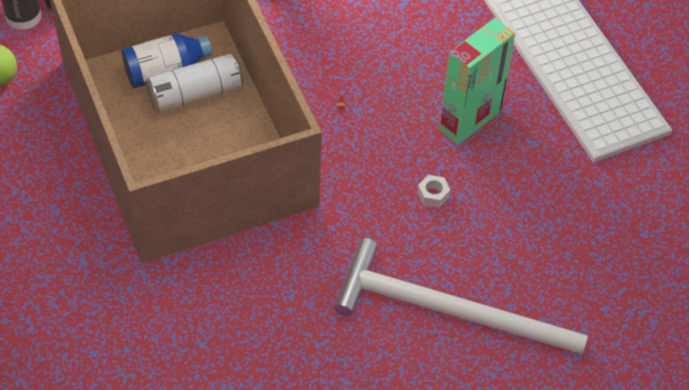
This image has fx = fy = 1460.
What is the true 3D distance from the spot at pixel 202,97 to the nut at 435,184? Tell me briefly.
The estimated distance from the nut at 435,184 to the spot at pixel 202,97 is 0.36 metres.
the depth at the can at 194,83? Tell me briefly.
The estimated depth of the can at 194,83 from the camera is 2.10 metres.
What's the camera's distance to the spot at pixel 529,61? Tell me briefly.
The camera is separated from the spot at pixel 529,61 by 2.19 metres.
